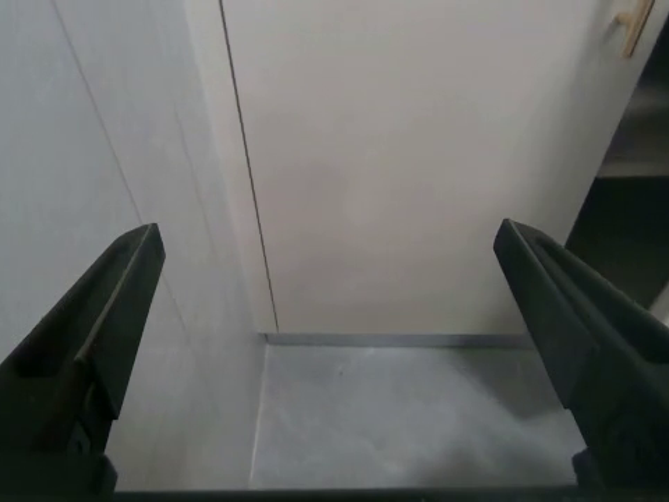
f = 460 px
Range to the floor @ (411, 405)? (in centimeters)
The camera sees the floor @ (411, 405) at a depth of 80.5 centimeters.
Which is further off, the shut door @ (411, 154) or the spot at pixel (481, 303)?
Out of the shut door @ (411, 154) and the spot at pixel (481, 303), the one further from the camera is the spot at pixel (481, 303).
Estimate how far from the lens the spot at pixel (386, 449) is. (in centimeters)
The spot at pixel (386, 449) sits 74.4 centimeters from the camera.
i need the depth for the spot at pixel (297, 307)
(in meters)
The camera sees the spot at pixel (297, 307) at a depth of 0.807 meters.
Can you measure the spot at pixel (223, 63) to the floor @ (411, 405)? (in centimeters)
The straight-line distance between the spot at pixel (223, 63) and the floor @ (411, 405) is 62.7 centimeters.
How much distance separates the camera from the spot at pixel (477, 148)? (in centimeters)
Looking through the camera, the spot at pixel (477, 148) is about 60.0 centimeters away.
